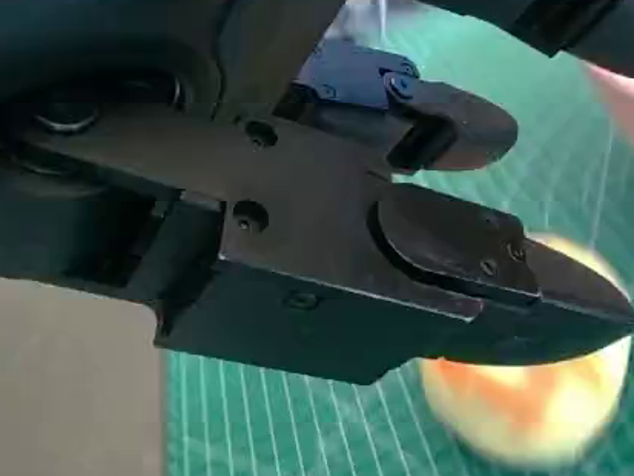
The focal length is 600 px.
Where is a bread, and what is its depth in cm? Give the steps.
Location: (536, 416)
Endpoints: (437, 419), (619, 398)
Size in the image = sqrt((619 - 437)**2 + (419 - 398)**2) = 183 px
Real size ~ 6.0 cm
Distance from the camera = focal length * real size / size in the image = 600 * 6.0 / 183 = 19.7 cm
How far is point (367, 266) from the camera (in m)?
0.070
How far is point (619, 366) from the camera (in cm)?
18.9
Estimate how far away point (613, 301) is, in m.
0.092
